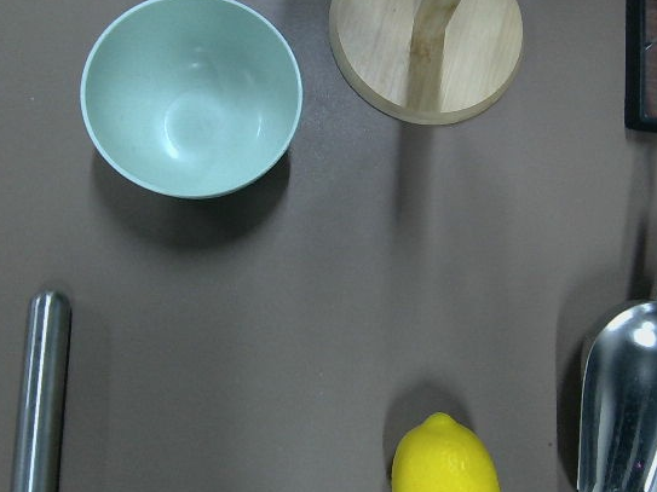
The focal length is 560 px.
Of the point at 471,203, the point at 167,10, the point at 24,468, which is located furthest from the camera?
the point at 471,203

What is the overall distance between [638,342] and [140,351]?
32.7 cm

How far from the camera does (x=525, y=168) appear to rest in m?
0.42

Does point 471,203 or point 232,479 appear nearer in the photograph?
point 232,479

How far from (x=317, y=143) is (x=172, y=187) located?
0.362 ft

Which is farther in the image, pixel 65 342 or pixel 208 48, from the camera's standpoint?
pixel 208 48

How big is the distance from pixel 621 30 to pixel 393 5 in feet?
0.62

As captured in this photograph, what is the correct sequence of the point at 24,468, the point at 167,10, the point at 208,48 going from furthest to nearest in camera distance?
the point at 208,48, the point at 167,10, the point at 24,468

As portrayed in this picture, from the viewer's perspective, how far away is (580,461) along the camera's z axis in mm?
375

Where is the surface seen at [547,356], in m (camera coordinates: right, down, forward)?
(0.156, 0.078, 0.396)

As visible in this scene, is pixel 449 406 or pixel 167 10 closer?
pixel 167 10

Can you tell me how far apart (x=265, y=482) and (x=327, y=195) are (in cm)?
19.8

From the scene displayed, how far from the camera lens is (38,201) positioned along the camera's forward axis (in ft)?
1.25

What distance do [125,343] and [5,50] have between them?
0.23m

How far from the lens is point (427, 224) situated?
0.40m

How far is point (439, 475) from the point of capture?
318mm

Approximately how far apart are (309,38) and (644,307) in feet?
0.99

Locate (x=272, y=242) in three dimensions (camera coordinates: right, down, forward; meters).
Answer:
(-0.039, -0.003, 0.391)

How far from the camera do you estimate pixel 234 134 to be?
392mm

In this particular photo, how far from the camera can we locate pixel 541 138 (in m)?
0.42

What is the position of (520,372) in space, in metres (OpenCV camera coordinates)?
(0.135, 0.089, 0.392)

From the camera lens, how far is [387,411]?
0.38m

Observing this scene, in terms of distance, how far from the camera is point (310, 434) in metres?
0.37
